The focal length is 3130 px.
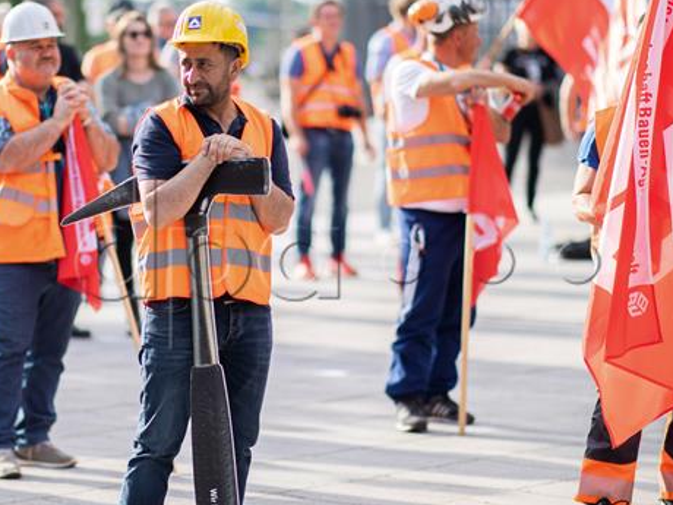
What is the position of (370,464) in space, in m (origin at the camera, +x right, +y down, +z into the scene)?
(0.16, 0.98, 14.43)

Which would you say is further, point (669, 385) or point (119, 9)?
point (119, 9)

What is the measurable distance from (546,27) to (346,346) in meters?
3.98

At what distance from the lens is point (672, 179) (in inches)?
445

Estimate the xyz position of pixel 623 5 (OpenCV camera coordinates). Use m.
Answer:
(1.59, -1.37, 17.31)

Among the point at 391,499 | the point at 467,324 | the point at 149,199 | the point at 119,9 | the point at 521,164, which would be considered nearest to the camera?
the point at 149,199

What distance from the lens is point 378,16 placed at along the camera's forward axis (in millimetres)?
47824

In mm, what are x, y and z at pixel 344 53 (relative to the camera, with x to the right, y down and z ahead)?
(66, -1635, 25713)

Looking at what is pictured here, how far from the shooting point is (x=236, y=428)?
1032 cm

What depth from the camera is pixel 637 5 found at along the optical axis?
17.0 metres

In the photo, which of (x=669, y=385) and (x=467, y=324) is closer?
(x=669, y=385)

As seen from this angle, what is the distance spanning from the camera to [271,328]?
1046 cm

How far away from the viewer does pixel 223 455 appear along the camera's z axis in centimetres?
988

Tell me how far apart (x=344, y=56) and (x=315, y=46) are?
13.7 inches

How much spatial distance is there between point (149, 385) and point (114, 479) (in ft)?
13.1

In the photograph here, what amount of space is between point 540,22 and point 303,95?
826 cm

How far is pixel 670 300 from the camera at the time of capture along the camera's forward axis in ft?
37.0

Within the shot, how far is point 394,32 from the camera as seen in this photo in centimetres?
2588

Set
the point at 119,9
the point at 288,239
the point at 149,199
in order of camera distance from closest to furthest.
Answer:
the point at 149,199
the point at 119,9
the point at 288,239

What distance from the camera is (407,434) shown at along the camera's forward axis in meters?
15.7

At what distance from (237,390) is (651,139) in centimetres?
197

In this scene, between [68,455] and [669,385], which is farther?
[68,455]

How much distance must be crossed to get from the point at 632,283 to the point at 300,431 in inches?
192
